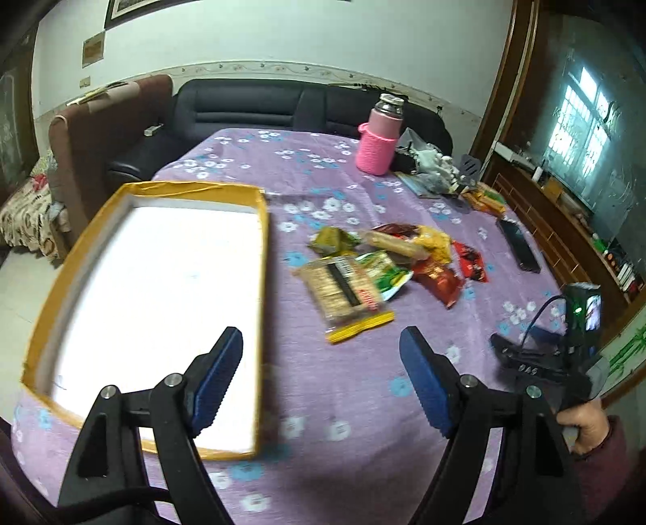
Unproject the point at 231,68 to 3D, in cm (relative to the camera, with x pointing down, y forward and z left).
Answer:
(-130.7, 117.3, 58.6)

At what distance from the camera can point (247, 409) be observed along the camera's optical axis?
0.543 feet

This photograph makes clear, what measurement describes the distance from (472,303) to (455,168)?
48.6 cm

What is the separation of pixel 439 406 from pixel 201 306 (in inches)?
8.71

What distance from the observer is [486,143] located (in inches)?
50.45

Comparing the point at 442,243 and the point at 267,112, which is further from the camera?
the point at 267,112

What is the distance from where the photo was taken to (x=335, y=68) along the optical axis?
48.41 inches

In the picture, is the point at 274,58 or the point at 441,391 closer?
the point at 441,391

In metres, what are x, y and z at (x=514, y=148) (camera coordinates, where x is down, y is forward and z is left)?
(-0.724, 1.055, -1.197)

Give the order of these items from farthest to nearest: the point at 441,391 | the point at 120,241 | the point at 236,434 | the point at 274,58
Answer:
the point at 274,58 > the point at 120,241 > the point at 236,434 > the point at 441,391

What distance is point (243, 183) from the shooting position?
1.302ft

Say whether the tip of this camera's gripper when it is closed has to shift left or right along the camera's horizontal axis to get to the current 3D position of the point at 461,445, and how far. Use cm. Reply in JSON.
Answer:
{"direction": "right", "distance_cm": 3.7}

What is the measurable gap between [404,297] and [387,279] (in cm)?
3.3

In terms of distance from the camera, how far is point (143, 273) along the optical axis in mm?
228

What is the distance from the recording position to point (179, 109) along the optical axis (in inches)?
43.74

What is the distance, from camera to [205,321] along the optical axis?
0.212m

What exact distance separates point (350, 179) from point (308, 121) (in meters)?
1.024

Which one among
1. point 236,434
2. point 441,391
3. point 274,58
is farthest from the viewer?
point 274,58

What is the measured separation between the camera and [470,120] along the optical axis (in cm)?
140.4

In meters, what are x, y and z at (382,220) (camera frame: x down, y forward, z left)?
(-0.073, 0.382, -0.098)

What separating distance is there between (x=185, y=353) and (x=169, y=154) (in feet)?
4.388

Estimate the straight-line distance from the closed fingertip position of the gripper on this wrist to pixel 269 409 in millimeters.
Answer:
99

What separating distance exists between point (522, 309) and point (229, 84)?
5.498ft

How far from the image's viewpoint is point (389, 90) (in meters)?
1.313

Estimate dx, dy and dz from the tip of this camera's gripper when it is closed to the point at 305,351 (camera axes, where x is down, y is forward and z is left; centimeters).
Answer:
(4.3, 8.7, 1.4)

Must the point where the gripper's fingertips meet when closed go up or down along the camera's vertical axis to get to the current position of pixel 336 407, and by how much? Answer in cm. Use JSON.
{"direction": "down", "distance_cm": 8.3}

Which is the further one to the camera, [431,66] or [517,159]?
[431,66]
